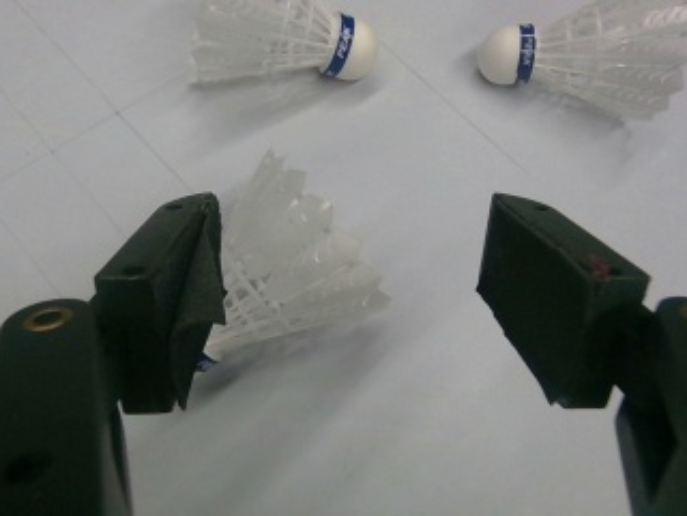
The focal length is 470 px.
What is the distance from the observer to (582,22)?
0.204 meters

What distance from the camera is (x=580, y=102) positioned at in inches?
9.33

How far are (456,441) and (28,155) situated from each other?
0.198 m

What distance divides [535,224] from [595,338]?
24mm

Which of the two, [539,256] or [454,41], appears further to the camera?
[454,41]

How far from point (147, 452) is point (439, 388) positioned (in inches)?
4.08

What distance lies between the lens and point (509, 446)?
0.557 ft

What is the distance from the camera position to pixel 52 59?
199mm

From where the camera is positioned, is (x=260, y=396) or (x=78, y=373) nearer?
(x=78, y=373)

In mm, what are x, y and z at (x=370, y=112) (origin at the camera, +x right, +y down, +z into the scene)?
(12, -67, 215)

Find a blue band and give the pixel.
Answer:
(340, 48)

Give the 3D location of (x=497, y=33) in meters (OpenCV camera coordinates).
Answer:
(0.070, -0.103, 0.215)

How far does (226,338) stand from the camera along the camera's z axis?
151 millimetres

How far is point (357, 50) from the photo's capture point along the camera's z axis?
0.653 ft

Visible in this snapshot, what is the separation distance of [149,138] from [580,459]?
21.0 centimetres

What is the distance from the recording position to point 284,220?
0.130 metres

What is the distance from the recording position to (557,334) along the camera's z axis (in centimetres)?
8.6

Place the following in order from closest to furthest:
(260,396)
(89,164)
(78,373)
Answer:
(78,373) < (260,396) < (89,164)

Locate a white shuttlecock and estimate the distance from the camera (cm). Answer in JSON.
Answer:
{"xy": [290, 267], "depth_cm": 13.1}
